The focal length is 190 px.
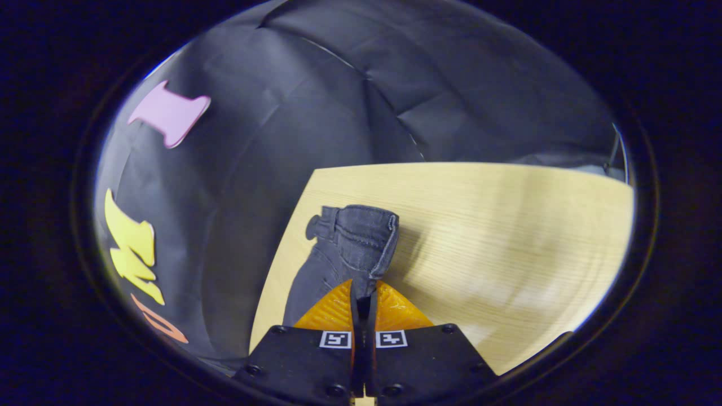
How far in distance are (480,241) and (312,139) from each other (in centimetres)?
49.4

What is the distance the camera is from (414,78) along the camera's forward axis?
1.543 ft

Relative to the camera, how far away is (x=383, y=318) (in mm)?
85

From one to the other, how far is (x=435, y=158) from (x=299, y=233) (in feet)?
2.362

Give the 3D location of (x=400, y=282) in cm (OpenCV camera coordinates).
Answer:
(4.0, 8.7, 16.7)

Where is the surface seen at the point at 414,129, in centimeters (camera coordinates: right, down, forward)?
(22.7, -37.8, 68.5)

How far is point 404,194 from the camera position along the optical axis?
0.690ft

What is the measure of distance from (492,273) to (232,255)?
1.705 ft

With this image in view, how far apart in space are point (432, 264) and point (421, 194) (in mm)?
88

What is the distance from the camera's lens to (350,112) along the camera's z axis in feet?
1.660

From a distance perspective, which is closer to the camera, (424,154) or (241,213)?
(241,213)

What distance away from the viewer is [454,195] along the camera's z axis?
0.163 meters

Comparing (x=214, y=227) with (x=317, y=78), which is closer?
(x=214, y=227)

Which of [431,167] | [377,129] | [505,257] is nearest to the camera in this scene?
[505,257]

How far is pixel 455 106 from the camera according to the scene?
53.3 cm

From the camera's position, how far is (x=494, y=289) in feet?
0.333

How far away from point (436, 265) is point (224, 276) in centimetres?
50.5

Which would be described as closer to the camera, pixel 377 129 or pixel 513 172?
pixel 513 172

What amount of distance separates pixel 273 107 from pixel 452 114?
0.646m

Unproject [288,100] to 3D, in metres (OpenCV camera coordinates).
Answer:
(-0.215, -0.357, 0.408)

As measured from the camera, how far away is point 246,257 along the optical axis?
39.6cm

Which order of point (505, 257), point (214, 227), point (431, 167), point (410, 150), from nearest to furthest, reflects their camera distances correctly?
point (505, 257)
point (431, 167)
point (214, 227)
point (410, 150)

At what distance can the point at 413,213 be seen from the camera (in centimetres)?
19.2
